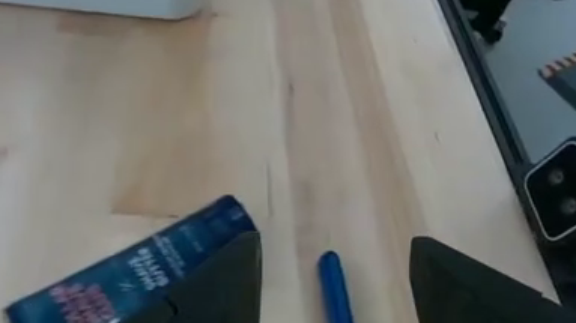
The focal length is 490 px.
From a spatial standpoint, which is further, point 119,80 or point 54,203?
point 119,80

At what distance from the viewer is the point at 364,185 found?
10.63 inches

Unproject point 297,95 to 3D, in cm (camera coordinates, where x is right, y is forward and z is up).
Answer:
(0.6, 30.0, 4.1)

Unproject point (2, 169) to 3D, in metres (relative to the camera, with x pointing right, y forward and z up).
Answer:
(-0.136, 0.232, -0.004)

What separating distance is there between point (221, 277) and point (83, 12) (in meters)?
0.273

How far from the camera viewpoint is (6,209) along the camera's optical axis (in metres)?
0.220

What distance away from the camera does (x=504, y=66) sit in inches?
70.48

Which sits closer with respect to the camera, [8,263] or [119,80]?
[8,263]

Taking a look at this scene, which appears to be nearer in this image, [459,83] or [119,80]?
[119,80]

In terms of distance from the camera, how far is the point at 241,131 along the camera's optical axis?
0.901ft

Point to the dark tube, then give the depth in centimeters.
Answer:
(130, 275), 19.7 centimeters

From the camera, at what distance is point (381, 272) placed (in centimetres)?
24.1

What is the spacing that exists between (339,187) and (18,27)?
208 mm

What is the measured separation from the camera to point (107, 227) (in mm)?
225

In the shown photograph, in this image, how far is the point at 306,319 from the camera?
219 mm

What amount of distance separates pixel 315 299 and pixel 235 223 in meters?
0.054

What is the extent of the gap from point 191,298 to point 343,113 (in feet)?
0.775

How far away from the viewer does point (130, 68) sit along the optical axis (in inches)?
11.24
